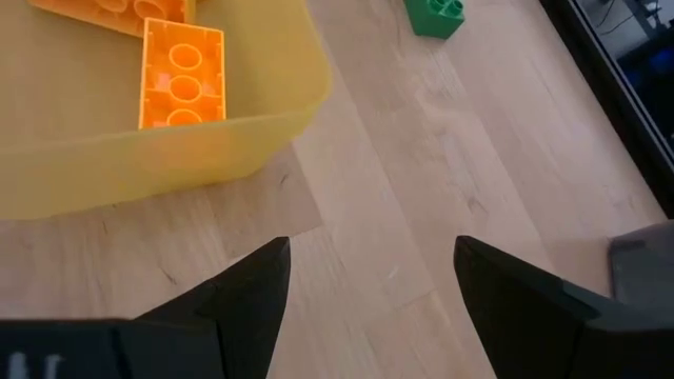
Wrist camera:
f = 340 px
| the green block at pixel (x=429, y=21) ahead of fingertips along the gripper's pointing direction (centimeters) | 16.1 |
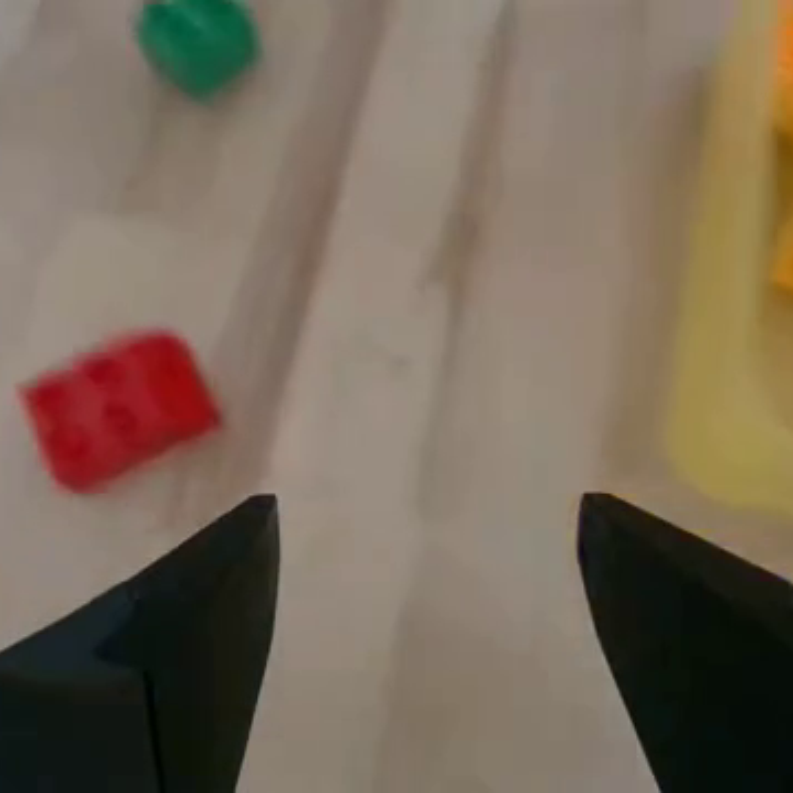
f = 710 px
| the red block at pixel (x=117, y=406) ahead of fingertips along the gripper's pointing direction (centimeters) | 8.5 |
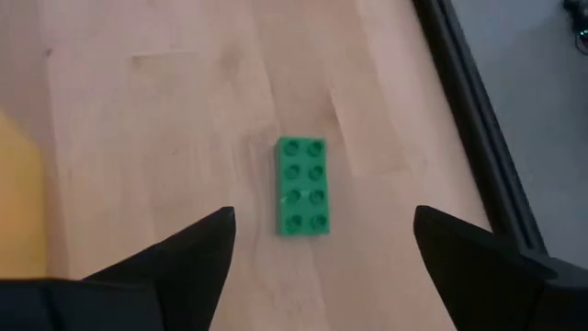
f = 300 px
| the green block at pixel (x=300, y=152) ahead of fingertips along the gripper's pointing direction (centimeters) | 7.9 |
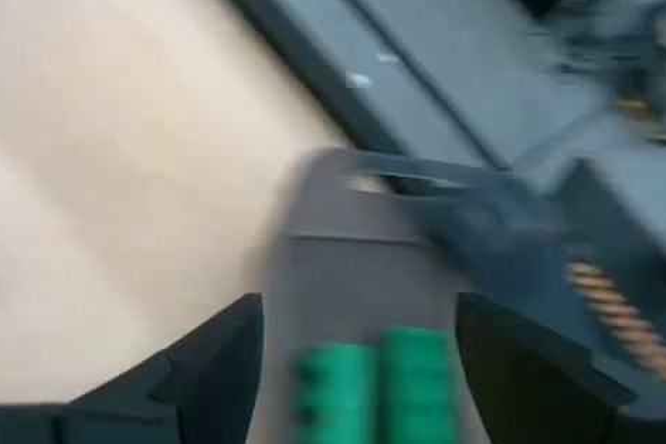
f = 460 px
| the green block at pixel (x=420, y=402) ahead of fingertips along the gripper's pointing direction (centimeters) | 7.0 |
